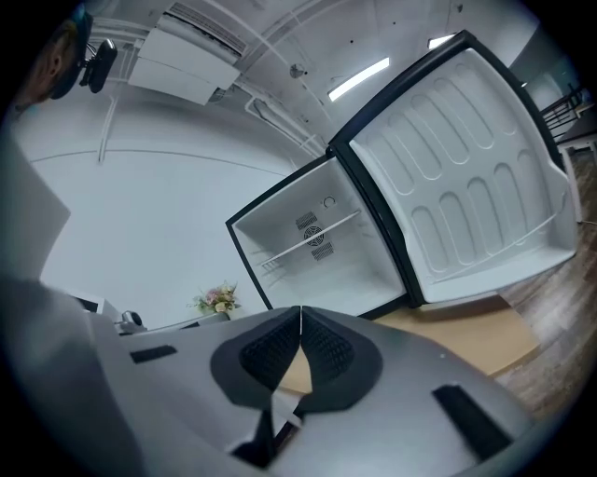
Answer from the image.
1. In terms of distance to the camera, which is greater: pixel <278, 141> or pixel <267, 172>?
Pixel <278, 141>
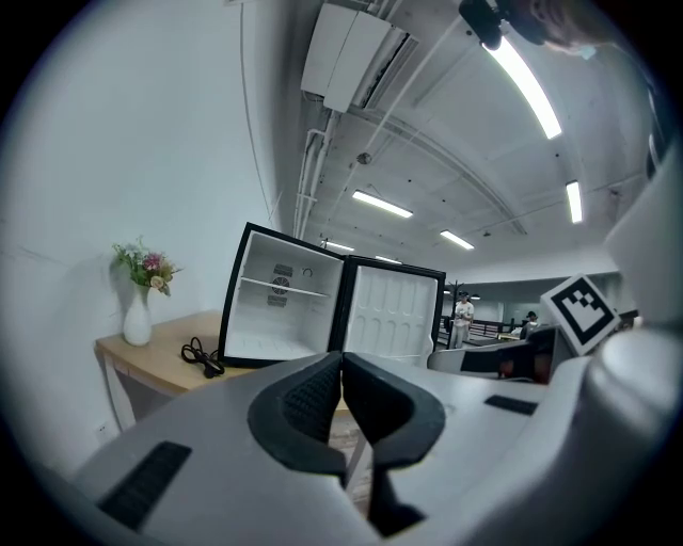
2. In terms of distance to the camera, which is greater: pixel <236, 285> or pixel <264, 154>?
Pixel <264, 154>
